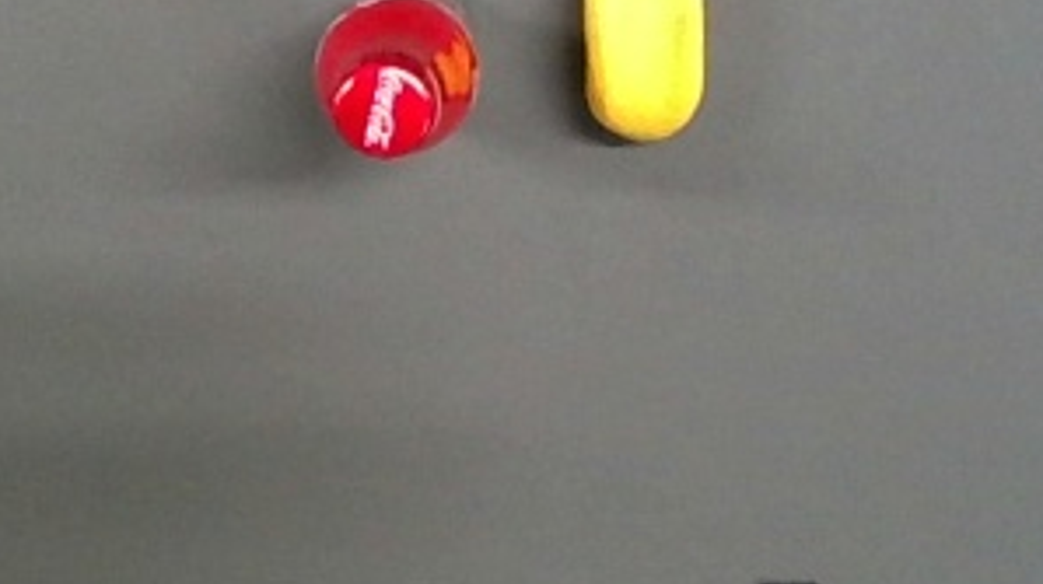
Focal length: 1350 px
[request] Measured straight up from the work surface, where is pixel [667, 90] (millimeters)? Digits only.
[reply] 46
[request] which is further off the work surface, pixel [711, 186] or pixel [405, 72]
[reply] pixel [405, 72]
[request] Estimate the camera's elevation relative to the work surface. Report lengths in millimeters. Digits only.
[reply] 539
